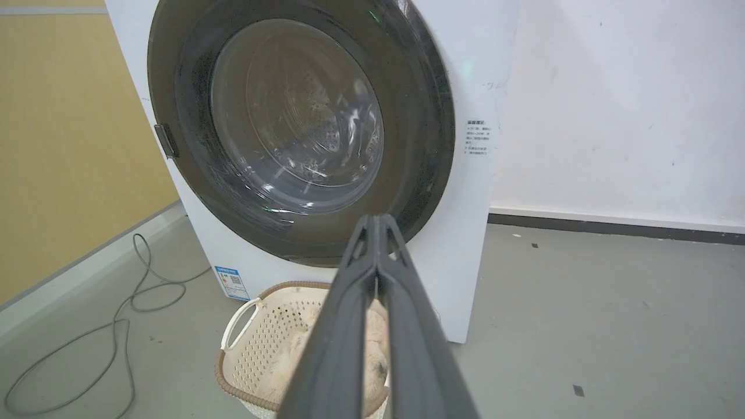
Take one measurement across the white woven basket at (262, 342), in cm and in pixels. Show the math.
Actual size ≈ 23.2 cm
Endpoints: (239, 399), (288, 282)
Apparent size = sqrt((288 - 239)^2 + (399 - 282)^2) = 127 px
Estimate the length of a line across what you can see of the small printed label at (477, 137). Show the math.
Actual size ≈ 4.8 cm
Endpoints: (476, 155), (479, 119)
Apparent size = sqrt((479 - 476)^2 + (155 - 119)^2) = 36 px
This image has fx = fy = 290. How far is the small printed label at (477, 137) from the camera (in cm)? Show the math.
Distance = focal length * actual size / apparent size = 290 * 4.8 / 36 = 38.7 cm
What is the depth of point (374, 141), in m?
0.448
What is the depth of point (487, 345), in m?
0.624
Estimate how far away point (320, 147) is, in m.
0.508
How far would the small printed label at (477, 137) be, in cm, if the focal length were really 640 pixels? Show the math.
Distance = focal length * actual size / apparent size = 640 * 4.8 / 36 = 85.3 cm
